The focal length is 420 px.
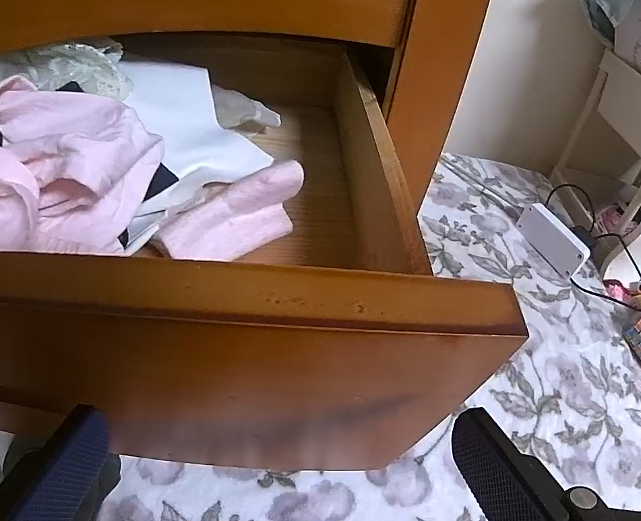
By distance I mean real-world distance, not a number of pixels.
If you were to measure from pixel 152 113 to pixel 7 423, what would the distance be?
211mm

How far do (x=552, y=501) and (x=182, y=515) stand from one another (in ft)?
0.980

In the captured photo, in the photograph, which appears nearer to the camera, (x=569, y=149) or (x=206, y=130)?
(x=206, y=130)

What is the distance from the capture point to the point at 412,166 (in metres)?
0.294

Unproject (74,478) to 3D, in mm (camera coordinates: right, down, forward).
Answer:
(-60, 54, 79)

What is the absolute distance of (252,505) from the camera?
0.942 ft

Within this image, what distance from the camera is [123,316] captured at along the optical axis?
9.1 centimetres

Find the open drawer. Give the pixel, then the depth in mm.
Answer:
[377, 189], 215 mm

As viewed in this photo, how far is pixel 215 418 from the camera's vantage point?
0.466 ft

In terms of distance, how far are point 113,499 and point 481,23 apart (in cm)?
43.6

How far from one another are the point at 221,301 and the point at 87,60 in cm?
23.2

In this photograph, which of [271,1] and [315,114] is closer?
[271,1]

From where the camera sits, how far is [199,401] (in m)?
0.129

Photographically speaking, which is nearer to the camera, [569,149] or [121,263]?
[121,263]

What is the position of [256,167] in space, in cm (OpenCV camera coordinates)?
(-4.0, -5.9, 25.6)

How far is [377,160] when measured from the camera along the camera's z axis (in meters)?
0.216

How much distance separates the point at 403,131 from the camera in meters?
0.273

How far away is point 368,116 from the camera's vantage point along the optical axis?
0.242m
